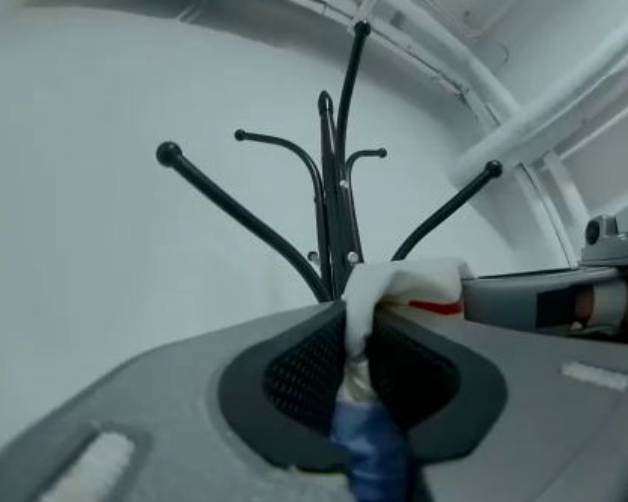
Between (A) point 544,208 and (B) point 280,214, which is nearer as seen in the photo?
(B) point 280,214

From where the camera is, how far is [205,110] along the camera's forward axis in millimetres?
660

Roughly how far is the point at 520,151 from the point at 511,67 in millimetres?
726

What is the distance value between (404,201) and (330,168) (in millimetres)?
717

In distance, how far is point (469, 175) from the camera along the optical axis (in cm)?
104.4

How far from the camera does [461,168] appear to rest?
1.04m

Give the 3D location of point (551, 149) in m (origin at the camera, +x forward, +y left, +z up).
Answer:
(0.749, -1.304, 0.476)

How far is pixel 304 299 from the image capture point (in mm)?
623

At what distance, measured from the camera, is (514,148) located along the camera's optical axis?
82.9 centimetres

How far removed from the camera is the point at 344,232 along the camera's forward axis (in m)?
0.25

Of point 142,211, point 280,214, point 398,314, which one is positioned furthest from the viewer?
point 280,214

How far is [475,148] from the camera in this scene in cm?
93.9

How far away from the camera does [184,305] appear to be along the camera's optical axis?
0.51 metres

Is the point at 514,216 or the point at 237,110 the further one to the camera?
the point at 514,216

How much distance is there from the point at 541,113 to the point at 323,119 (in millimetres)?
1115

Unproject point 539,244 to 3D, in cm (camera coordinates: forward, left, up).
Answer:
(102.4, -138.8, -5.2)

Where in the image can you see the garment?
(374, 454)

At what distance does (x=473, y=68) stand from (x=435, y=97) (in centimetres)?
72.3
